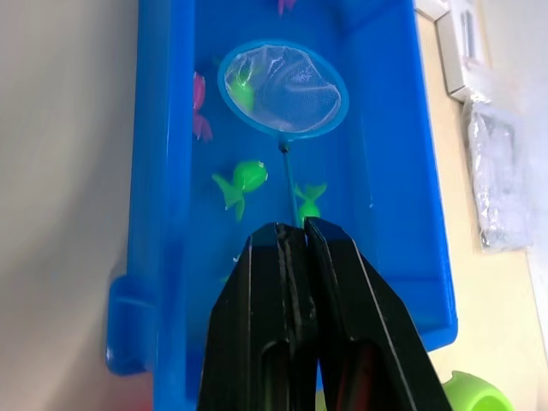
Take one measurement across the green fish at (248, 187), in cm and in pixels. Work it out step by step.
Real size ~ 2.8 cm
Endpoints: (224, 198), (264, 181)
Size in the image = sqrt((264 - 224)**2 + (198 - 181)**2) = 43 px
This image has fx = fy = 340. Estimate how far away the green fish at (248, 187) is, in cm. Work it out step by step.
Depth = focal length * real size / size in the image = 340 * 2.8 / 43 = 22.1 cm
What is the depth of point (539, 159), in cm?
55.7
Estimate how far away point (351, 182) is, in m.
0.274
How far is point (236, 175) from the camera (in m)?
0.205
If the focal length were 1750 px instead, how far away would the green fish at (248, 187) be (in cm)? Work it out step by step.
Depth = focal length * real size / size in the image = 1750 * 2.8 / 43 = 114.0 cm
